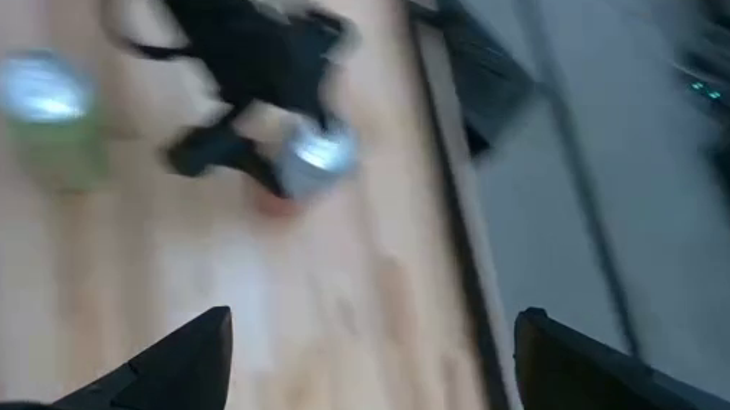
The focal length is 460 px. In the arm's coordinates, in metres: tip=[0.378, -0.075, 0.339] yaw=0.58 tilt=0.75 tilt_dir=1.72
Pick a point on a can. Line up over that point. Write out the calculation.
Can: pixel (42, 91)
Spot straight below the gripper: (206, 379)
Offset right in the picture ≈ -0.136 m
Offset up in the picture ≈ 0.176 m
Picture right, in the arm's axes = (cos(yaw), sin(yaw)) = (cos(0.58), sin(0.58)) = (0.836, 0.548)
Picture up, in the arm's axes = (-sin(yaw), cos(yaw)) = (-0.548, 0.836)
Move = offset right × picture right + offset up × picture up = -0.136 × (0.836, 0.548) + 0.176 × (-0.548, 0.836) = (-0.210, 0.073) m
Target = tip + move = (0.378, -0.075) + (-0.210, 0.073) = (0.168, -0.002) m
Distance to move = √((-0.210)² + 0.073²) = 0.222 m
Lined up before moving (within 0.02 m)? 0.222 ≥ 0.02, so no
